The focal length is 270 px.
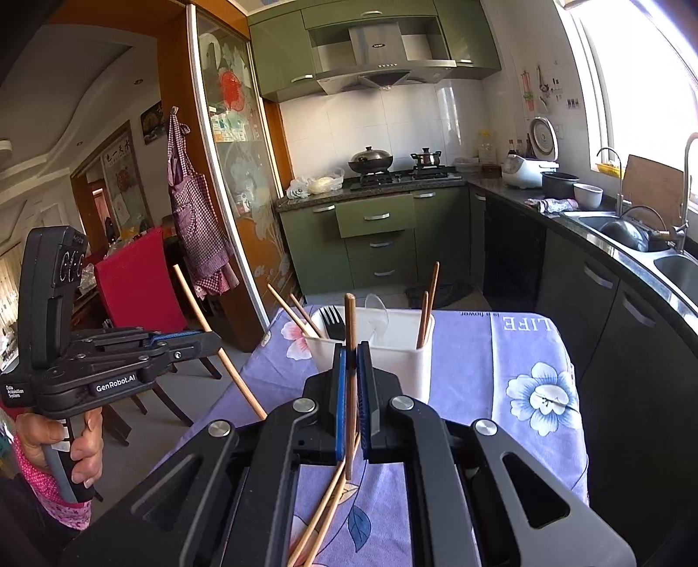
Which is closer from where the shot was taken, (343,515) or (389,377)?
(389,377)

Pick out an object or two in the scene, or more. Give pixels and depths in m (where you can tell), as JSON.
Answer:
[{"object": "darker chopstick", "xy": [350, 322]}, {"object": "clear spoon", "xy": [378, 318]}, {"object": "small table", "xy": [523, 349], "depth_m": 0.389}, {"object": "white utensil holder", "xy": [394, 344]}, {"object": "red chair", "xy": [135, 283], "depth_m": 0.900}]

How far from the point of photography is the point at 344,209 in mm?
1565

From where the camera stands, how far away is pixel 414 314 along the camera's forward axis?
0.294 metres

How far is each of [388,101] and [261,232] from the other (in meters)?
1.431

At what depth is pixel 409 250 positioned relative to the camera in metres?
1.758

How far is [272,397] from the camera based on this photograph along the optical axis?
0.415 m

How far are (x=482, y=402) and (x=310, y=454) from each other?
0.353m

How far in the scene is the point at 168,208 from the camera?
2321mm

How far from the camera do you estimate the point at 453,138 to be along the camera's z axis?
6.004 ft

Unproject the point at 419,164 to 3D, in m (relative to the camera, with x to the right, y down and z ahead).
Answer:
(0.511, -0.878, 1.718)

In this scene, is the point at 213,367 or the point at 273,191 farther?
the point at 273,191

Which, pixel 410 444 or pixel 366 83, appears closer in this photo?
pixel 410 444

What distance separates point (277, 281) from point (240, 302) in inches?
11.87

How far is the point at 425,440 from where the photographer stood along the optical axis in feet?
0.205

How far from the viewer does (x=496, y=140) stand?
1.668 meters

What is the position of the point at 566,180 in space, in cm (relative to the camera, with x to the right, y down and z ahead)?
(94.1, -45.9, 79.1)

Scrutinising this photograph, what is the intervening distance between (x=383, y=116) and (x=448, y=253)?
1.195 meters
